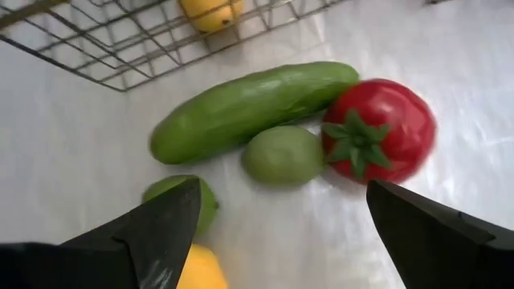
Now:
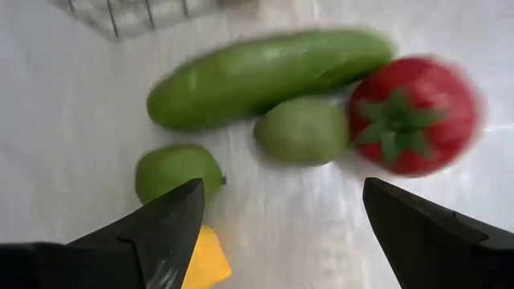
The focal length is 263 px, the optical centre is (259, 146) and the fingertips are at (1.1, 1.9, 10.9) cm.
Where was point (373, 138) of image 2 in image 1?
[341, 155]
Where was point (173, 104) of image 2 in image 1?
[170, 142]
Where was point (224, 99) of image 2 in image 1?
[212, 132]
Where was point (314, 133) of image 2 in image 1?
[290, 155]
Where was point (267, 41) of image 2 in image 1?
[246, 80]
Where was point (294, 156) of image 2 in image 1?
[278, 178]
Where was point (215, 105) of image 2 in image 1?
[205, 139]
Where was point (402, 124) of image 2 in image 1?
[363, 140]
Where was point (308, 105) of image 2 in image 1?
[284, 131]
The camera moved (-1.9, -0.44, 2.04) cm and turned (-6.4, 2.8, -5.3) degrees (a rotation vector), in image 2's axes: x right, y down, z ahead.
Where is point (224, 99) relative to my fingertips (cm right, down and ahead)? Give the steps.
Match in image 1: (212, 132)
Lens distortion: small
With the camera's turn undone = (212, 132) rotated by (6.4, -2.8, 5.3) degrees = (201, 97)
Shift in x = 201 - 224 = -23 px
Pixels from centre = 201 - 259 = -58 px
Depth = (focal length * move right - pixels from centre * move ahead) / shift = (263 * (-1.9) - (-58) * 2.04) / (-23) = (-499.7 - (-118.32)) / (-23) = -381.38 / (-23) = 16.6 cm
Right of the camera = (x - centre x) * depth / focal length = (224 - 259) * 16.6 / 263 = -2.2 cm
Down from the camera = (y - centre y) * depth / focal length = (99 - 146) * 16.6 / 263 = -3.0 cm
Offset = (right, down, depth) - fingertips = (-2.2, -3.0, 16.6) - (1.1, 1.9, 10.9) = (-3.3, -4.9, 5.7) cm
Between the fingers? no
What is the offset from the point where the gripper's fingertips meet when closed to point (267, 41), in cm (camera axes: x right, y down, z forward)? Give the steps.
Match in image 1: (246, 80)
Lens distortion: small
With the camera's turn undone = (246, 80) rotated by (6.4, -2.8, 5.3) degrees = (240, 46)
Shift in x = 240 - 267 = -27 px
Pixels from centre = 240 - 259 = -19 px
Depth = (focal length * move right - pixels from centre * move ahead) / shift = (263 * (-1.9) - (-19) * 2.04) / (-27) = (-499.7 - (-38.76)) / (-27) = -460.94 / (-27) = 17.1 cm
Right of the camera = (x - centre x) * depth / focal length = (267 - 259) * 17.1 / 263 = 0.5 cm
Down from the camera = (y - centre y) * depth / focal length = (41 - 146) * 17.1 / 263 = -6.8 cm
Offset = (right, down, depth) - fingertips = (0.5, -6.8, 17.1) - (1.1, 1.9, 10.9) = (-0.6, -8.7, 6.2) cm
Between the fingers? no
